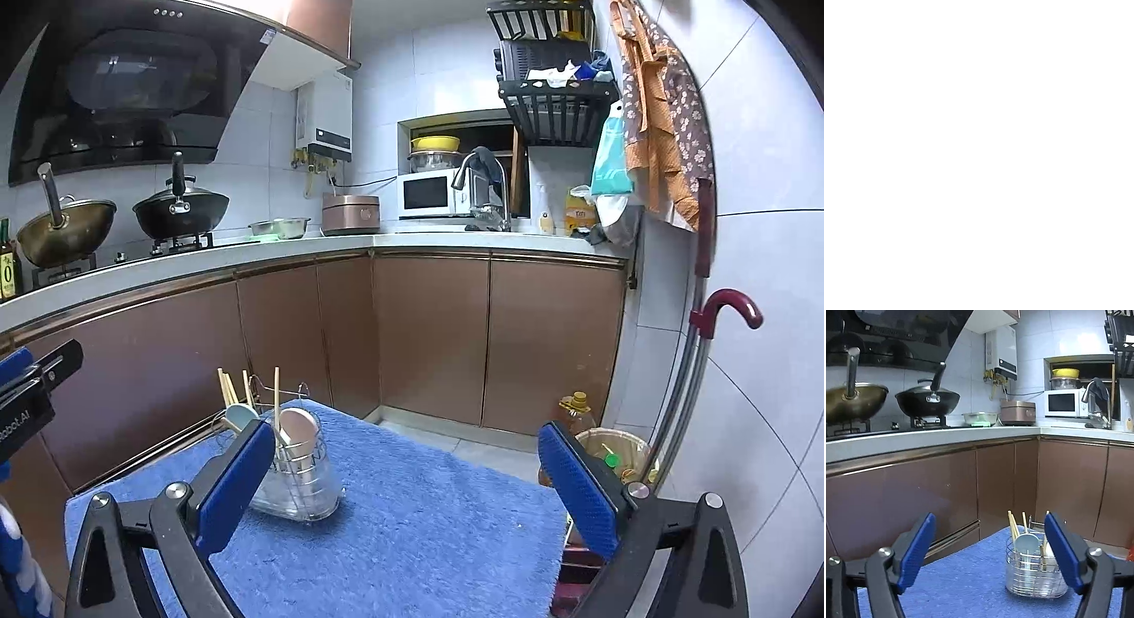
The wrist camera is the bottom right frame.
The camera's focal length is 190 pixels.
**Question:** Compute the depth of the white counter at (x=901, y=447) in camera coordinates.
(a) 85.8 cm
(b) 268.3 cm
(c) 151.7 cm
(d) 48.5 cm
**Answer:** d

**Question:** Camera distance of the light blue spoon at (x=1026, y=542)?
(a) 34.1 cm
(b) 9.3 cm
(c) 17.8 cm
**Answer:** a

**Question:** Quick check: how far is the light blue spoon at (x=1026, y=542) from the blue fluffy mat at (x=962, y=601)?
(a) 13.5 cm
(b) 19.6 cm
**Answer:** b

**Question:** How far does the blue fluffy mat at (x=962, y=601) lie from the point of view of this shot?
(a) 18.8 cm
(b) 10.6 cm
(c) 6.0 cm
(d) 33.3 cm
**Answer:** d

